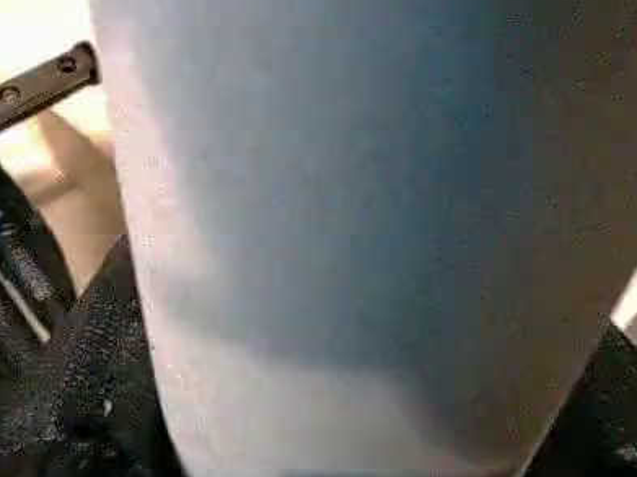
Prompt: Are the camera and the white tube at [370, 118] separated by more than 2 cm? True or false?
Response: True

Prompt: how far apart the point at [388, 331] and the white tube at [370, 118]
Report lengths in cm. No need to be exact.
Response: 2 cm

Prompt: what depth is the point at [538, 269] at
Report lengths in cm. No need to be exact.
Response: 5 cm

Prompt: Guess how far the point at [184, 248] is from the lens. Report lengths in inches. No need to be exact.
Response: 2 in

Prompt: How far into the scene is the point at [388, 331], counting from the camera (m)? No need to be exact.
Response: 0.05 m

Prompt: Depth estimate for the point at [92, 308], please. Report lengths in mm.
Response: 82 mm

